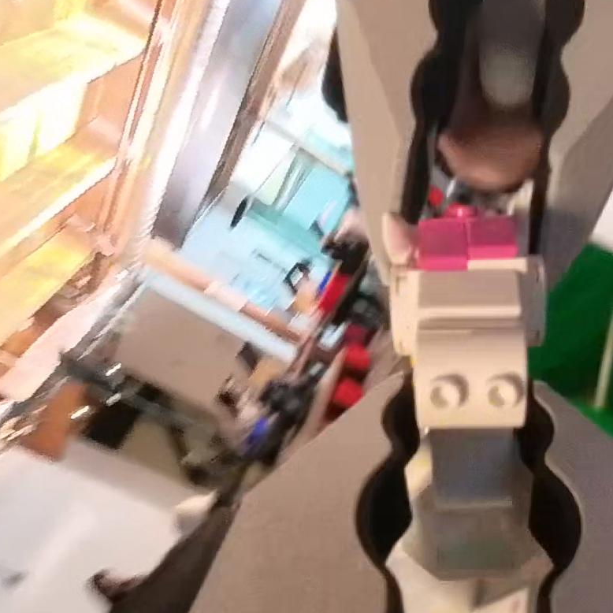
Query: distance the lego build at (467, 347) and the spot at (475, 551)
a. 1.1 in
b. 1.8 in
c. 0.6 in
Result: b.
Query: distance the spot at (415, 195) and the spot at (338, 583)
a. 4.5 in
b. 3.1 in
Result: b.
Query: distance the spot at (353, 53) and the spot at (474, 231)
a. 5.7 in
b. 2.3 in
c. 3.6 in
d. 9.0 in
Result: b.
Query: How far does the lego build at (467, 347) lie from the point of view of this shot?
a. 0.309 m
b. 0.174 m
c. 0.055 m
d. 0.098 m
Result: d.
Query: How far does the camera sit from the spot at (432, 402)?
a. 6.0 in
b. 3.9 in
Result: b.
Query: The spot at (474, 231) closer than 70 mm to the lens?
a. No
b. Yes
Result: a.
